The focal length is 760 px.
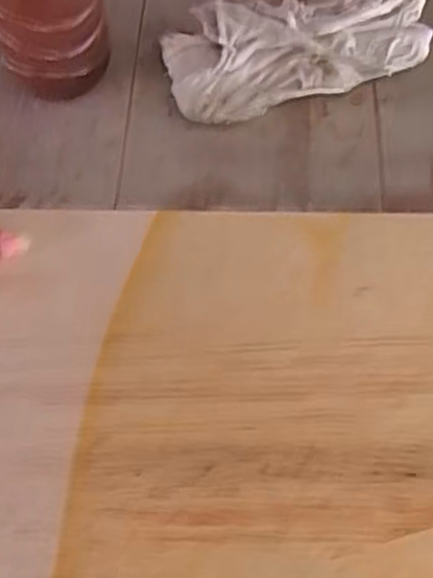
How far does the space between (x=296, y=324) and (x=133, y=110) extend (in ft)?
0.819

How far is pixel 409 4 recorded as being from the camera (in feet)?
1.969

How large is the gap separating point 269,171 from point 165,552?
1.009ft

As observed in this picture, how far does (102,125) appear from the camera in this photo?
59.9 centimetres

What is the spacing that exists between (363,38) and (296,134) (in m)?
0.097

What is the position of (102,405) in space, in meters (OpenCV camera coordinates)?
(-0.066, 0.067, 0.445)

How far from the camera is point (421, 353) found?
17.92 inches

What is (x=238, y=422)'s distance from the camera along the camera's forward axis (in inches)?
17.23

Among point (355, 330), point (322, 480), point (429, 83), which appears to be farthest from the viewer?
point (429, 83)

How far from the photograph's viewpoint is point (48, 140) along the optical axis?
593mm

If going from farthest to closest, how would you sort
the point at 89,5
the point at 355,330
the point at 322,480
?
the point at 89,5 → the point at 355,330 → the point at 322,480

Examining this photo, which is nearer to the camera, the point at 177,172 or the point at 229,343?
the point at 229,343

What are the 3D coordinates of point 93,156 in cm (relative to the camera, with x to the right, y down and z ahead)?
(-9.4, -10.2, 58.4)

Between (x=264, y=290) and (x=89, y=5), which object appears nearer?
(x=264, y=290)

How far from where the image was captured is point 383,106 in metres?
0.615

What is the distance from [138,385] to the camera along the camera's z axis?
0.451 meters

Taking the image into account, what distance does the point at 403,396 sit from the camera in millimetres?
442

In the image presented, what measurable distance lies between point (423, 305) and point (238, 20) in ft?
0.907

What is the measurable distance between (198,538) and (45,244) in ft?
0.692

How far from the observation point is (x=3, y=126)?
606mm

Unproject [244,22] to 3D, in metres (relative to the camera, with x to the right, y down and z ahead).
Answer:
(0.022, -0.208, 0.588)

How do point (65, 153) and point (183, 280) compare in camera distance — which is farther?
point (65, 153)

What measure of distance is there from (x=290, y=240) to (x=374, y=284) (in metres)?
0.060
